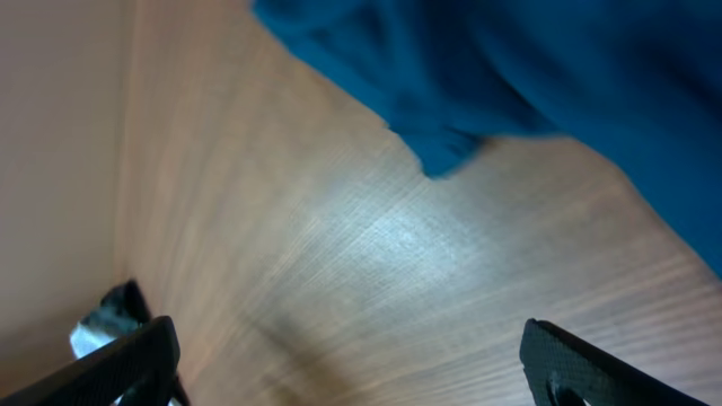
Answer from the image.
the surface at [434, 45] camera depth (cm) = 15.1
depth of the surface at [85, 97] (cm) = 51.1
point-to-point distance the surface at [490, 360]–the surface at [232, 264] (cm) = 30.1
real distance the surface at [131, 199] to the surface at [85, 97] (cm) = 19.9
closest to lens, the surface at [490, 360] or the surface at [571, 208] = surface at [571, 208]
est. distance the surface at [227, 147] to the surface at [434, 45] (cm) = 26.3
